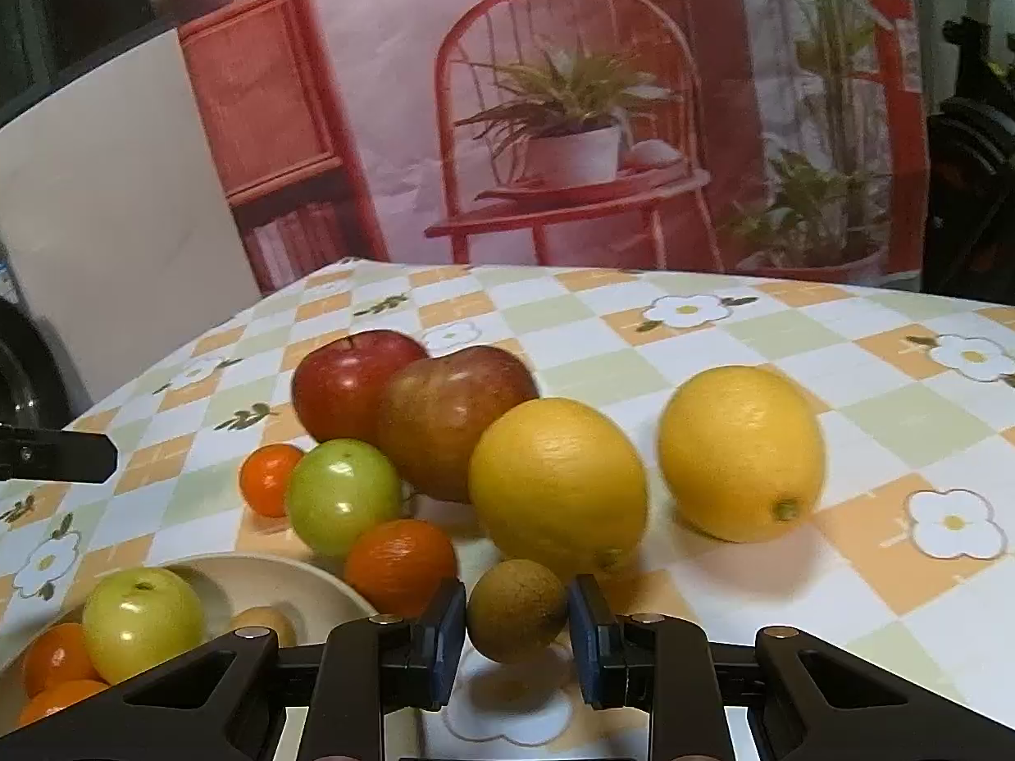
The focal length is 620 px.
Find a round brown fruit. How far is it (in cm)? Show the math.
Location: (438, 406)
Opposite edges: (403, 478), (491, 347)
Size in the image = √((491 - 403)² + (478 - 347)²) = 158 px
Actual size ≈ 6.1 cm
Depth = focal length · actual size / size in the image = 620 · 6.1 / 158 = 23.9 cm
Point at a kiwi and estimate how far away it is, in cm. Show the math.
Location: (520, 599)
Opposite edges: (479, 651), (549, 571)
Size in the image = √((549 - 479)² + (651 - 571)²) = 106 px
Actual size ≈ 2.5 cm
Depth = focal length · actual size / size in the image = 620 · 2.5 / 106 = 14.6 cm
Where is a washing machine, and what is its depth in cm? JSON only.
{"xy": [1, 366], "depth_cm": 94.0}
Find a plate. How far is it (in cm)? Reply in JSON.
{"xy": [228, 584], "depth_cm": 20.5}
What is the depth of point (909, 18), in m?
0.75
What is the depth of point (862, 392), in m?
0.26
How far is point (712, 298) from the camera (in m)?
0.38
